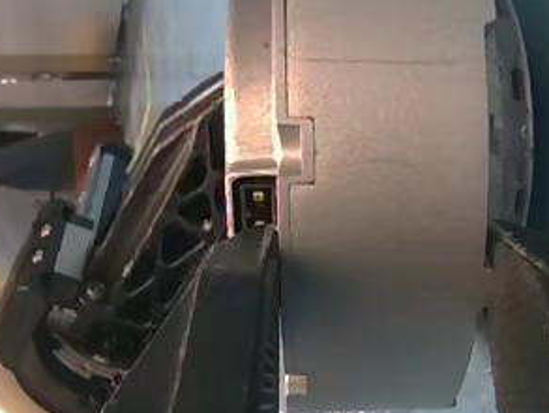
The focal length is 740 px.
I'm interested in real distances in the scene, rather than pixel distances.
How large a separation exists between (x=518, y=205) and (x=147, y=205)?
0.273 ft

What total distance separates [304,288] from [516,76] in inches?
1.60

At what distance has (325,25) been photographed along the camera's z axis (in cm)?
9.1

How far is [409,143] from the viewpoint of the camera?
0.288ft

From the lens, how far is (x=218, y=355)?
0.071m

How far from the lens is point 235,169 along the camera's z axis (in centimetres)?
9.9

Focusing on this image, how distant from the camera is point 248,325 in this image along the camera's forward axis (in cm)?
7.4

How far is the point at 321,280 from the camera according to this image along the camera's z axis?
0.302ft

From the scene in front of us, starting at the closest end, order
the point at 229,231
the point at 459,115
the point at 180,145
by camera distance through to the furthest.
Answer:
the point at 459,115, the point at 229,231, the point at 180,145

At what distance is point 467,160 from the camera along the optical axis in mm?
87

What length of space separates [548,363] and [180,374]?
0.036 metres

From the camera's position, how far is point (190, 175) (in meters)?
0.151

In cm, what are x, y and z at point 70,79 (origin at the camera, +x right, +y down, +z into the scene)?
(-27.5, -17.2, 99.8)

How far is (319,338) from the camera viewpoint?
3.84 inches

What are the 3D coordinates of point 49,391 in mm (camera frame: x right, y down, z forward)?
(-56, 46, 188)

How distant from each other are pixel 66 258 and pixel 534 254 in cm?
12.8

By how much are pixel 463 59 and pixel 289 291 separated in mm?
36

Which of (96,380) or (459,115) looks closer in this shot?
(459,115)

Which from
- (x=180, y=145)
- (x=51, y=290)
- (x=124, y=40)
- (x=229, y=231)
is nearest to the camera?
(x=229, y=231)

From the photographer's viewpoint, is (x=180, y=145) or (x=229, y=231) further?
(x=180, y=145)

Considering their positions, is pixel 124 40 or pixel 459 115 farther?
pixel 124 40

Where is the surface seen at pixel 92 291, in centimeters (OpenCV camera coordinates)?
(-4.1, 1.9, 17.2)
